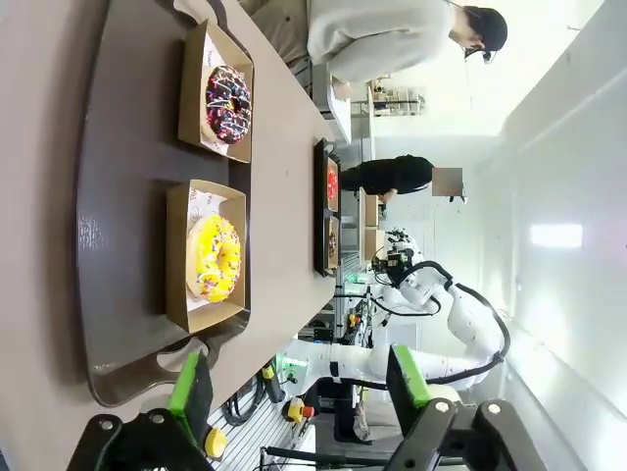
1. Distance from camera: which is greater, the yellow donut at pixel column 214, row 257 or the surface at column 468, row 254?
The surface at column 468, row 254.
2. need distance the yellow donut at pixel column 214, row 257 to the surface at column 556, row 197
Around 345 cm.
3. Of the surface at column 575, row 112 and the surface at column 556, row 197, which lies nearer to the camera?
The surface at column 575, row 112.
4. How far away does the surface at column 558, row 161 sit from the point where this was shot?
Around 268 cm.
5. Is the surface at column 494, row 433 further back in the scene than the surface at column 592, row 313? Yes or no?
No.
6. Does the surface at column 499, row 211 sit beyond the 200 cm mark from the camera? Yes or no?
Yes.
